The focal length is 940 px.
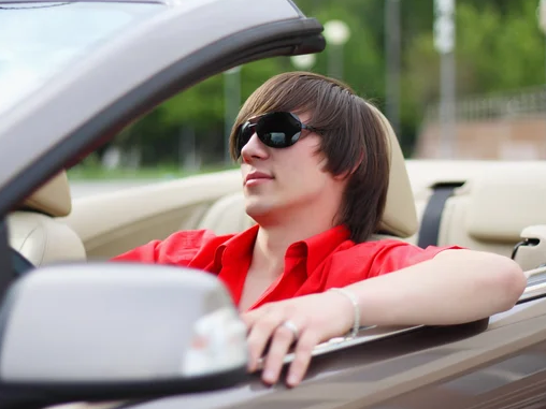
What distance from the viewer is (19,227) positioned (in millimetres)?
2861

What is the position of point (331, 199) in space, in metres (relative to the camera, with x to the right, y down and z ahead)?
(0.14, -0.01, 2.24)

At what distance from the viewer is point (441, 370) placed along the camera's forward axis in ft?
5.36

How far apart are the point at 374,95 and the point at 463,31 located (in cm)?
3967

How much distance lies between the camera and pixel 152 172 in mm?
42650

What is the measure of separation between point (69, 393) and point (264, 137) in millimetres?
1166

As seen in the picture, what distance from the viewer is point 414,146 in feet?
175

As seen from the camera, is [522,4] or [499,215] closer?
[499,215]

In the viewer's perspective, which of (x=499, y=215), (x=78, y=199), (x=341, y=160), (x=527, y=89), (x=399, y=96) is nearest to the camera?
(x=341, y=160)

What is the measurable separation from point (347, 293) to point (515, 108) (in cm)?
3344

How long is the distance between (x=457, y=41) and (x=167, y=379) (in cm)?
4175

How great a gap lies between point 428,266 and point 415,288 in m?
0.09

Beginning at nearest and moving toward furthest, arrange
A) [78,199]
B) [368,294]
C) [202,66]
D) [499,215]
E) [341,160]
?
[202,66], [368,294], [341,160], [499,215], [78,199]

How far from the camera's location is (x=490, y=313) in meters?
1.72

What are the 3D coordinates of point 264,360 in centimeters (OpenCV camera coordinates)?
(-1, 24, 143)

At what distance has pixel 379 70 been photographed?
49.3 meters

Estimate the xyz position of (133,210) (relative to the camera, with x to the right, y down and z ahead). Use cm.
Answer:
(-56, 3, 379)

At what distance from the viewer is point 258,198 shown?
211cm

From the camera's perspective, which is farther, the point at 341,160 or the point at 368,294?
the point at 341,160

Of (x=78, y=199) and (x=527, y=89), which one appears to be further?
(x=527, y=89)

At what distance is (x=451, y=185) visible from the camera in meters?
3.52

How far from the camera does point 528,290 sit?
76.8 inches

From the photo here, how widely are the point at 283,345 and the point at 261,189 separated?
2.37 feet
